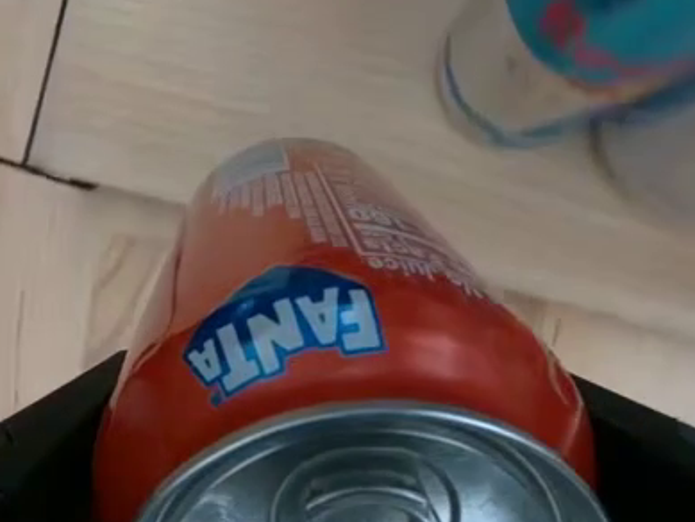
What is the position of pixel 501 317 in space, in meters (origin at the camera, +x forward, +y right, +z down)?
(0.076, 0.019, 0.007)

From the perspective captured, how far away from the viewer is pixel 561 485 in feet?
0.227

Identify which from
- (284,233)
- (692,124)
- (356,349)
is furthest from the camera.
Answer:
(692,124)

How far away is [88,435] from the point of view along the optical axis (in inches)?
2.87

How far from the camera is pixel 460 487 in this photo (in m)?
0.069

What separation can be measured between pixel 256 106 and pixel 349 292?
156 millimetres

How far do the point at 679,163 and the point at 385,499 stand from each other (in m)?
0.148

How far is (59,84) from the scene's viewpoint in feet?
0.666

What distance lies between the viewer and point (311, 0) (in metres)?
0.211

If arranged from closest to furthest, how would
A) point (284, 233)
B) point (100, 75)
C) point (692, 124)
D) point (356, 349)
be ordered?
point (356, 349) < point (284, 233) < point (692, 124) < point (100, 75)

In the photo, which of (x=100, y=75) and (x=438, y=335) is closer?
(x=438, y=335)

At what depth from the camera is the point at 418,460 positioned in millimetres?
66

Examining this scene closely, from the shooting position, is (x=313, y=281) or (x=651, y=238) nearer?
(x=313, y=281)

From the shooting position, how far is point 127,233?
0.232m

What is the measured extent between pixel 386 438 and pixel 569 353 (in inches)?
8.19

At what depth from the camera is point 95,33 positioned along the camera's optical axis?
204 mm

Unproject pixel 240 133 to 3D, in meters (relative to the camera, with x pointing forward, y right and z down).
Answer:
(0.210, -0.040, -0.047)

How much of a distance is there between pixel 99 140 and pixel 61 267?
0.060 metres

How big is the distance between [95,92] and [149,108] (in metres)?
0.021

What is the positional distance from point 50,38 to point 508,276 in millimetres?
206

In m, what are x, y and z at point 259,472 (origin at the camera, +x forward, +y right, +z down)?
(0.063, -0.010, 0.024)

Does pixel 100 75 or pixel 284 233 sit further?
pixel 100 75

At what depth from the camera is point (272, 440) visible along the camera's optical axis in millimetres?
61
